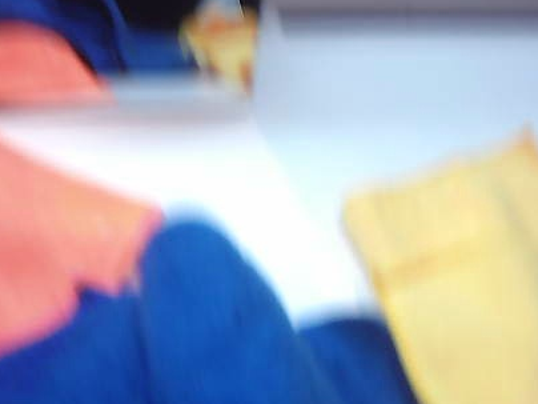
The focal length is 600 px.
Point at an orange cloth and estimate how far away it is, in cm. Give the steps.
Pixel: (7, 62)
Edge pixels: (6, 22), (6, 103)
Apparent size = 103 − 22 = 81 px
Real size ≈ 4.4 cm
Distance from the camera = focal length × real size / apparent size = 600 × 4.4 / 81 = 32.6 cm
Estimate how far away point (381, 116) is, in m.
0.422
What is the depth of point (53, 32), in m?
0.336
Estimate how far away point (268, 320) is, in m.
0.201
